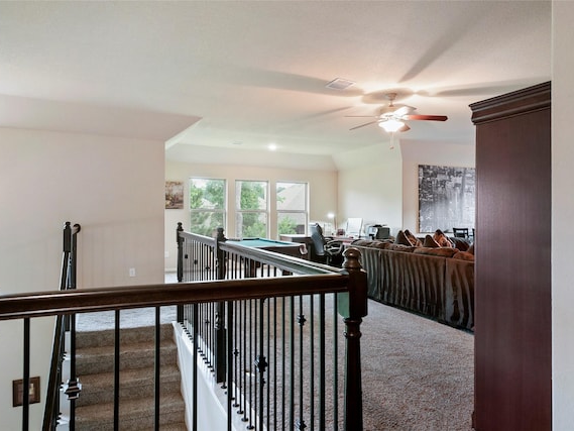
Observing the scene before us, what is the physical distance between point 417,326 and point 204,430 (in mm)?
2310

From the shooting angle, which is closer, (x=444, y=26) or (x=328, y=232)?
(x=444, y=26)

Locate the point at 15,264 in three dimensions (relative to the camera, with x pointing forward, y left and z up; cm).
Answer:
(456, 336, -61)

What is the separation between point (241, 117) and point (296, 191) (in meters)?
4.06

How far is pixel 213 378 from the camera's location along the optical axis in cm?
280

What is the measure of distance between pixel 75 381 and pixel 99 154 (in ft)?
14.7

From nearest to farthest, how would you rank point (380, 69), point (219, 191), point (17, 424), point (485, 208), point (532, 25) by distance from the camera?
point (485, 208), point (532, 25), point (380, 69), point (17, 424), point (219, 191)

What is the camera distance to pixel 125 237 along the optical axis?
5190mm

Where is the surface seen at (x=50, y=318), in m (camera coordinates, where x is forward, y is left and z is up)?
(4.60, 2.96, -1.29)

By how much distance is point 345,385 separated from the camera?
47.9 inches

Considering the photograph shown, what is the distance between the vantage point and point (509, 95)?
1.73 m

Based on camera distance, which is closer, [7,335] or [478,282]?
[478,282]

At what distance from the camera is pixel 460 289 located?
12.5 ft

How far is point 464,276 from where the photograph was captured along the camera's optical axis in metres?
3.77

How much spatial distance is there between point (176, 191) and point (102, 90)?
12.6 feet

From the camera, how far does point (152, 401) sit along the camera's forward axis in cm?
345

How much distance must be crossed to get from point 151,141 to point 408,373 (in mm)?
4540

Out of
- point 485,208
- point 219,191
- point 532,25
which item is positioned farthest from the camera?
point 219,191

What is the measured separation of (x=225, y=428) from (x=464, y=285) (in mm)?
2718

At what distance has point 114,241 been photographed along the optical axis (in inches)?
202

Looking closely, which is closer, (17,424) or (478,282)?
(478,282)

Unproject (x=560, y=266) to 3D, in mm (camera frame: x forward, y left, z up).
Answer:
(1182, -896, -169)

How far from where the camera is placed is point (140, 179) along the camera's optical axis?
5.28 meters
